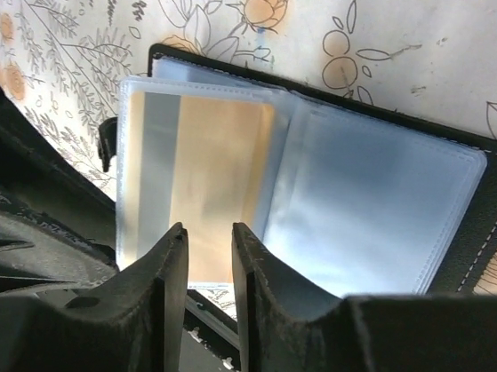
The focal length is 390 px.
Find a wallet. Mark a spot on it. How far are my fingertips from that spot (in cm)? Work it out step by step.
Where the fingertips would meet: pixel (209, 232), depth ≈ 14.9 cm
Wallet: pixel (376, 195), depth ≈ 13.0 cm
Ahead = object depth - fingertip depth = 13.0 - 14.9 = -1.9 cm
Right of the fingertips ≈ 5.7 cm
Down from the fingertips ≈ -1.5 cm
Straight-line distance = sqrt(ahead^2 + right^2 + down^2) = sqrt((-1.9)^2 + 5.7^2 + (-1.5)^2) = 6.2 cm
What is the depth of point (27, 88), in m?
0.283
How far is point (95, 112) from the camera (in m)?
0.236
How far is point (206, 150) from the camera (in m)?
0.148
